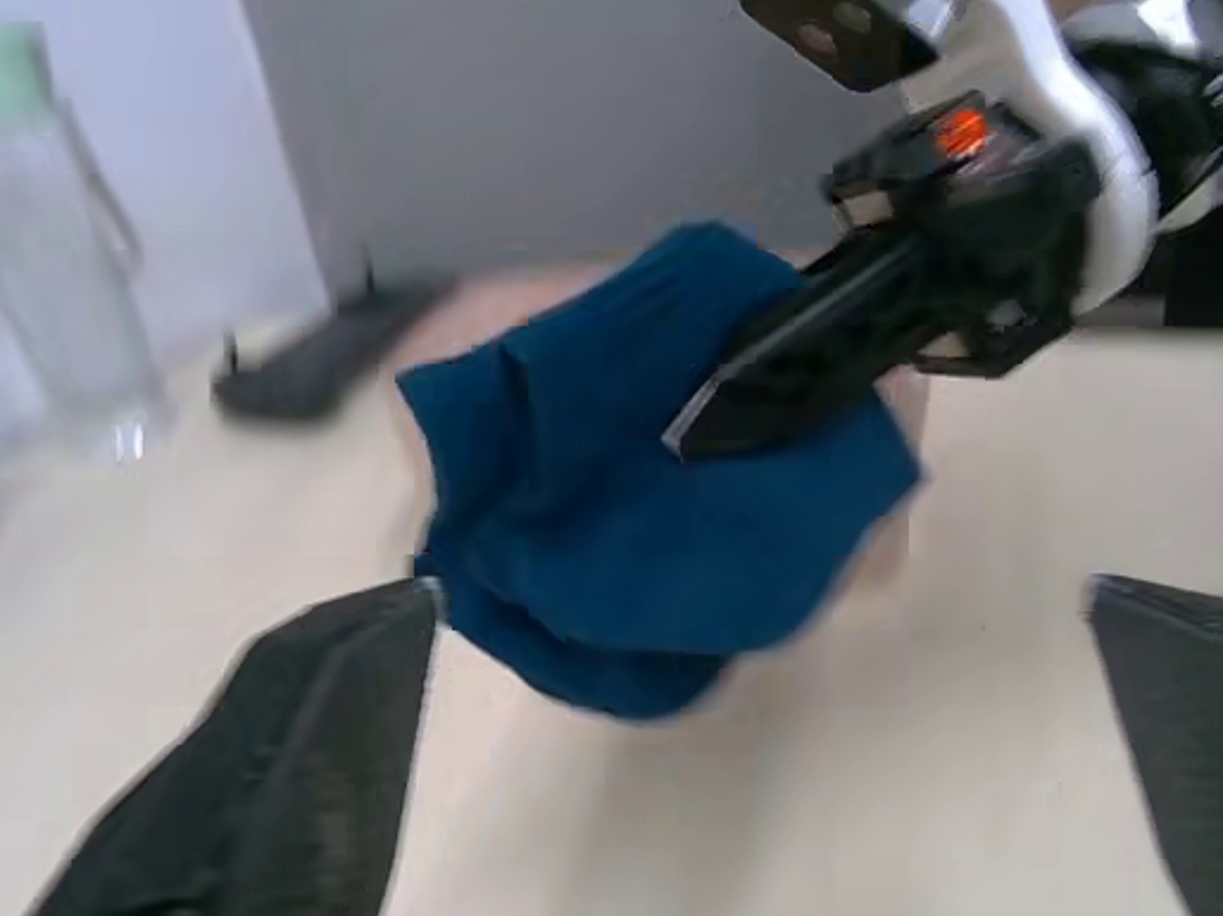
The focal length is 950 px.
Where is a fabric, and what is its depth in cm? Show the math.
Location: (615, 569)
Opposite edges: (537, 317), (756, 648)
Apparent size = sqrt((756 - 537)^2 + (648 - 317)^2) = 397 px
Physical size ≈ 8.3 cm
Depth = focal length * physical size / apparent size = 950 * 8.3 / 397 = 19.9 cm
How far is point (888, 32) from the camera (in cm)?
20.8
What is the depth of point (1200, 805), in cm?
8.1
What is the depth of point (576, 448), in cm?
19.8
